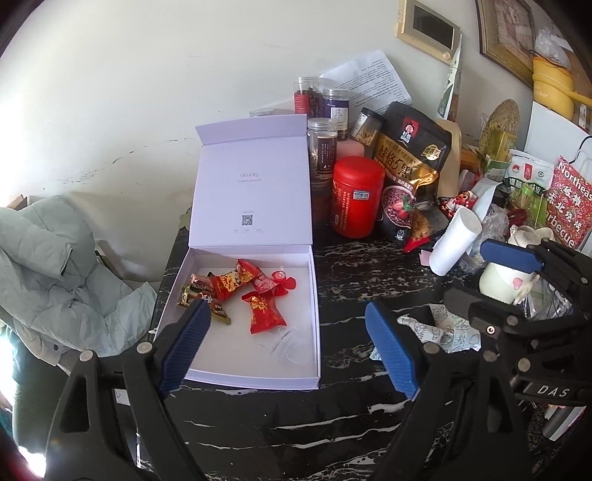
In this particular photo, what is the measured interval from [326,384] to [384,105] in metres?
0.595

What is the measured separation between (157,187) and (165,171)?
0.204ft

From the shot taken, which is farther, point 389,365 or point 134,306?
point 134,306

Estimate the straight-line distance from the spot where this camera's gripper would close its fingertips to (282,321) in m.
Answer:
0.216

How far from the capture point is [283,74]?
436mm

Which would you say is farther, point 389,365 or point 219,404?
point 219,404

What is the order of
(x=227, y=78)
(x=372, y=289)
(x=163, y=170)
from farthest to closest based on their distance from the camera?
(x=163, y=170)
(x=227, y=78)
(x=372, y=289)

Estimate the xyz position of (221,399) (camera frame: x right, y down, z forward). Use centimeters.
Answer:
(-9.2, 22.3, 24.4)

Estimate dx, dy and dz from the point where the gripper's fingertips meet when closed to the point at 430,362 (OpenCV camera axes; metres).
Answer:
(0.051, 0.010, -0.070)

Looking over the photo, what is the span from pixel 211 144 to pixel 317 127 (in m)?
0.227

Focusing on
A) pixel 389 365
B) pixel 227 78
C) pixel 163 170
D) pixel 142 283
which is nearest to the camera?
pixel 389 365

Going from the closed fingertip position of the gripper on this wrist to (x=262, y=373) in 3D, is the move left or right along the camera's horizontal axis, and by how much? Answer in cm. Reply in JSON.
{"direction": "left", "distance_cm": 3.6}

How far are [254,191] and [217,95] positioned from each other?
0.282 m

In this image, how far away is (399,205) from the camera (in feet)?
1.384

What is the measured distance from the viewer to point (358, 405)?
0.231 m

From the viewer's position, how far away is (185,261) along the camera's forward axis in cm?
37.0

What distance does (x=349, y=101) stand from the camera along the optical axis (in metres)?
0.419

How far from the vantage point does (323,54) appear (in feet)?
1.332

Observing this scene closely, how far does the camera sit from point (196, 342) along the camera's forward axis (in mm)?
92

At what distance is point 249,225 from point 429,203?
414 millimetres

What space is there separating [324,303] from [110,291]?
76.0cm

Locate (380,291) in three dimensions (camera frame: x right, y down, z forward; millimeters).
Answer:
(163, 96, 373)

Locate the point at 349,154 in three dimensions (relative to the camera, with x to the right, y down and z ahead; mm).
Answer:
(129, -177, 451)

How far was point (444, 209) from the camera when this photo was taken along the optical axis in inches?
16.18

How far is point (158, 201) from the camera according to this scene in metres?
0.615

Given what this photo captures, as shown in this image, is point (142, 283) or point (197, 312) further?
point (142, 283)

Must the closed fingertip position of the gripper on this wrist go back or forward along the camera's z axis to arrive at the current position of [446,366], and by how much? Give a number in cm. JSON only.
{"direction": "back", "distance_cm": 7.4}
